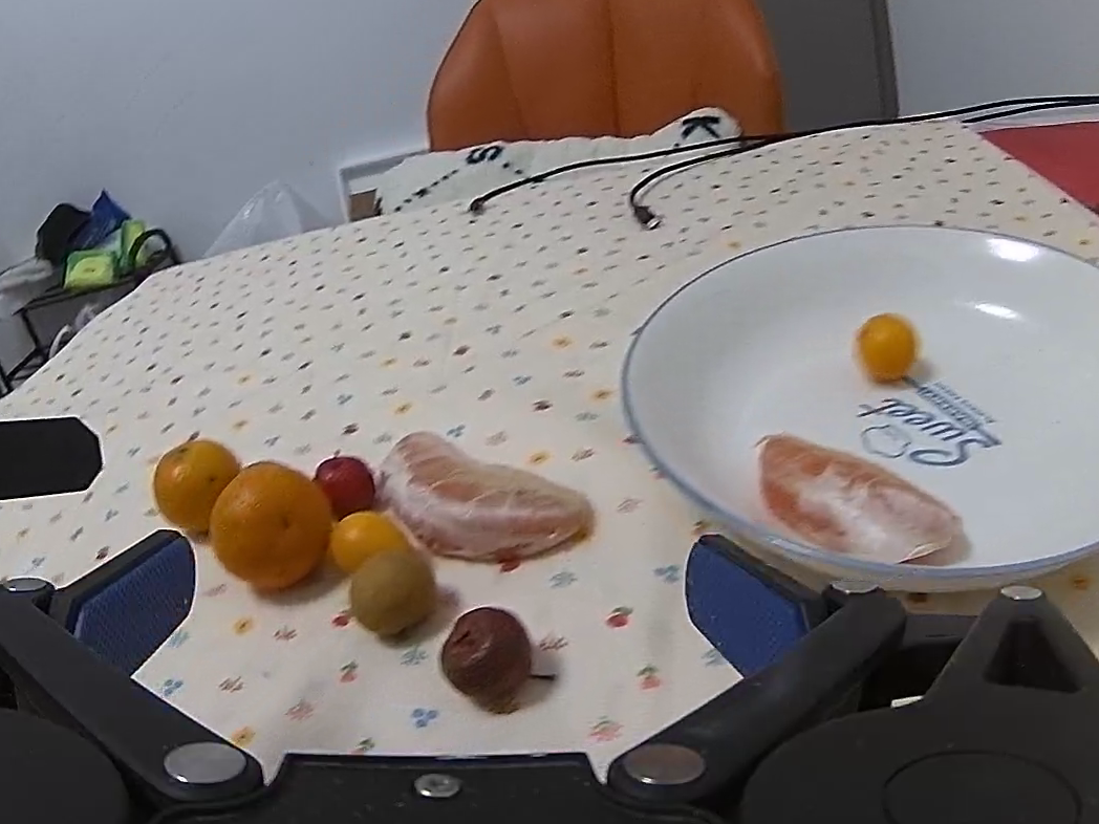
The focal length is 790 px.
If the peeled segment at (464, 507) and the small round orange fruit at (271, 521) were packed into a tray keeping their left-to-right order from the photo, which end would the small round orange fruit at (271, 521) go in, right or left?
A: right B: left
B
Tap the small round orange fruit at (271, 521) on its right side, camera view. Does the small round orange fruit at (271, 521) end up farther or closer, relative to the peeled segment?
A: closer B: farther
B
